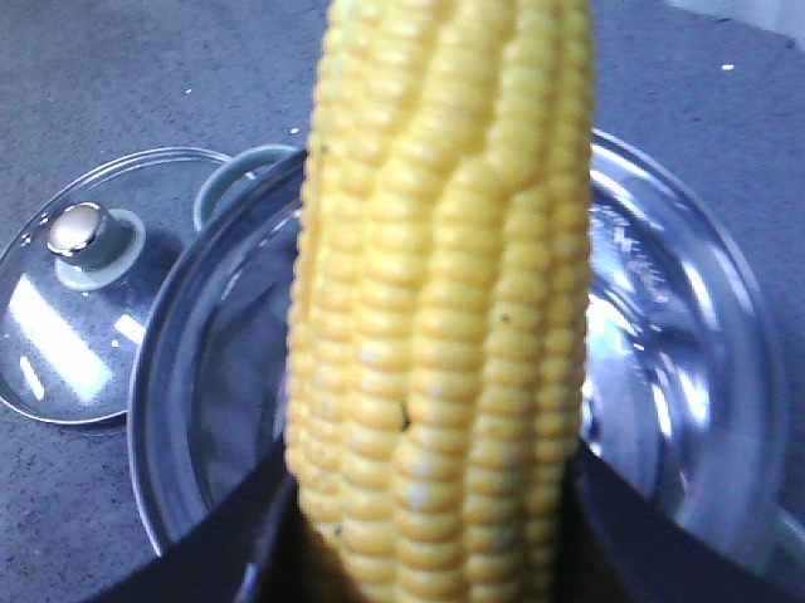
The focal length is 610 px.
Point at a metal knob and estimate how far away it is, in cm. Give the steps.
Position in the image: (83, 234)
Opposite edges: (64, 260), (110, 214)
Size in pixels = sqrt((110 - 64)^2 + (260 - 214)^2) = 65 px
Real size: about 4.4 cm
Distance = focal length * real size / size in pixels = 610 * 4.4 / 65 = 41.3 cm
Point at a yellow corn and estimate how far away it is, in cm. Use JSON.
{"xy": [440, 315], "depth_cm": 7.9}
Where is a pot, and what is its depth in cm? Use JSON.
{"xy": [668, 328], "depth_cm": 22.8}
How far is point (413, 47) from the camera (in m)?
0.080
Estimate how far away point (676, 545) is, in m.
0.072
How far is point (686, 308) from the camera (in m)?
0.222
